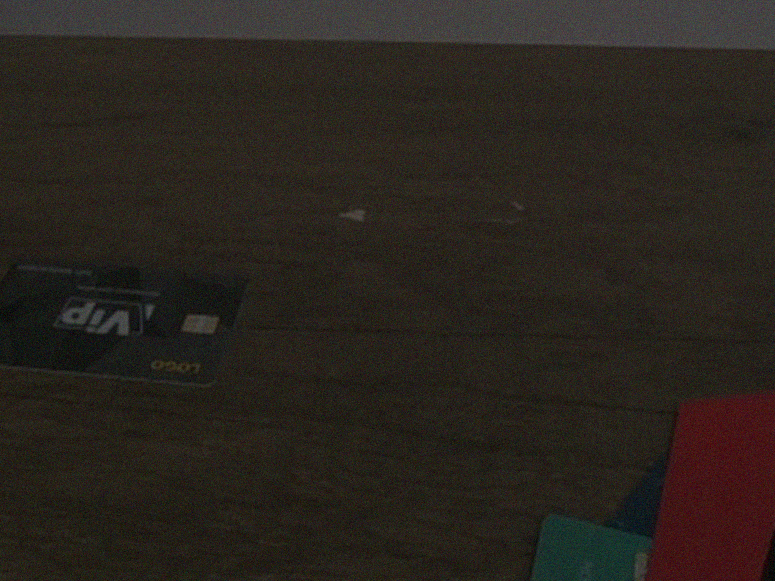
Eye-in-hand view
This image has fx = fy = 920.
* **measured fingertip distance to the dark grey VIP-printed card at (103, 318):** 22 cm.
